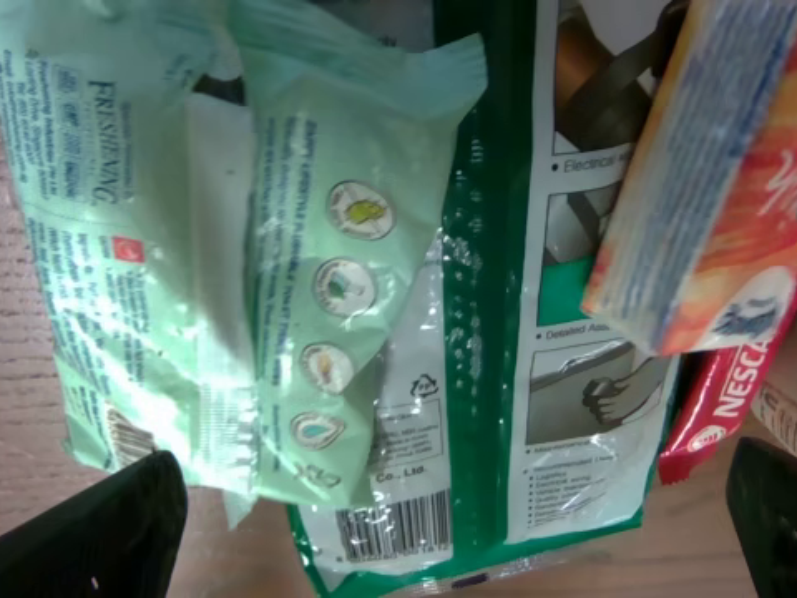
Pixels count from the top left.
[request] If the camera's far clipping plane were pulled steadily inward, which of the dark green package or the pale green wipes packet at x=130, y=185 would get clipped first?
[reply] The dark green package.
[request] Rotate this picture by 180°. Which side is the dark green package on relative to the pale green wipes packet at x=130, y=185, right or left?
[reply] Left.
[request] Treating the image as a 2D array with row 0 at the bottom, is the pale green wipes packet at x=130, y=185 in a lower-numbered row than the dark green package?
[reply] No.
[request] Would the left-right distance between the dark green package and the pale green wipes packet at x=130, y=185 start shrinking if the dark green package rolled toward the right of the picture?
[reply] No.
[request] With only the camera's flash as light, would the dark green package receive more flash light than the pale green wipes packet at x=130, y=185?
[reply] No.
